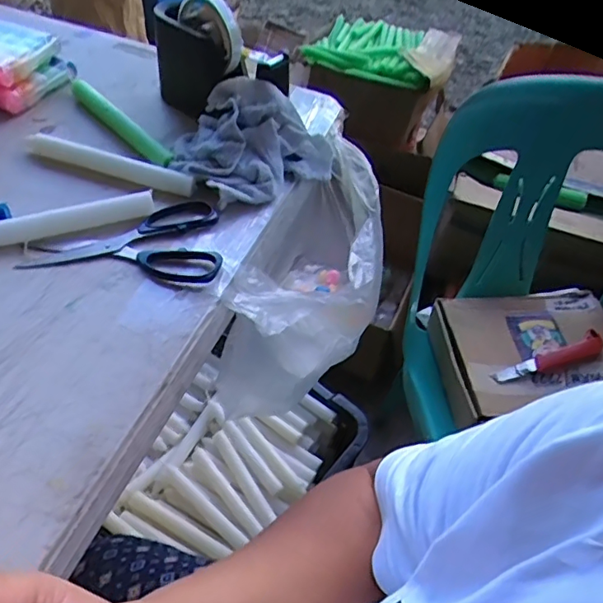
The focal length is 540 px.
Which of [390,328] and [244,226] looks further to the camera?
[390,328]

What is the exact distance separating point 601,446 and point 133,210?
44.8cm

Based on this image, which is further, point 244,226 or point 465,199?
point 465,199

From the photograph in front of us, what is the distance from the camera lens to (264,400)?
0.638 m

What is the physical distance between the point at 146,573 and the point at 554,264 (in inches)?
36.34

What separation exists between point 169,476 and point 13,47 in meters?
0.631

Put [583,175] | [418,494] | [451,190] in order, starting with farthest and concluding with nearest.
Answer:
[583,175] → [451,190] → [418,494]

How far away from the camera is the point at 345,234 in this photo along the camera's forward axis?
74.3 centimetres

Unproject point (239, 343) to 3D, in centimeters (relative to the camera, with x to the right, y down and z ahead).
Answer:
(-6.9, 4.6, 59.6)

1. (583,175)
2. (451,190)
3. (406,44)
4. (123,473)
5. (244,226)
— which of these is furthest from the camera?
(406,44)

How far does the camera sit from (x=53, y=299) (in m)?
0.455

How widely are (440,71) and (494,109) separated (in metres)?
0.790

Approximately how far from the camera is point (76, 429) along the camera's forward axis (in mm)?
386

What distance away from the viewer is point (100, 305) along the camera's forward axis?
1.500 ft

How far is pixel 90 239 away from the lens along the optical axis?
0.509 meters

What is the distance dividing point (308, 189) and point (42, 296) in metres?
0.311

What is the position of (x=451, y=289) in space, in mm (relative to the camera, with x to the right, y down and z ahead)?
(372, -30, 1342)

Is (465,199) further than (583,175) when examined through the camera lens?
No

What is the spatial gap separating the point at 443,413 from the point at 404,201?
0.578m

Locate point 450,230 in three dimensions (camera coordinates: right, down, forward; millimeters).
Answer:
(333, -160, 1208)

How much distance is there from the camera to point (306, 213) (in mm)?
736

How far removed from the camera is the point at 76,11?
3.828ft

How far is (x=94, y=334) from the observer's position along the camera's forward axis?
436 mm
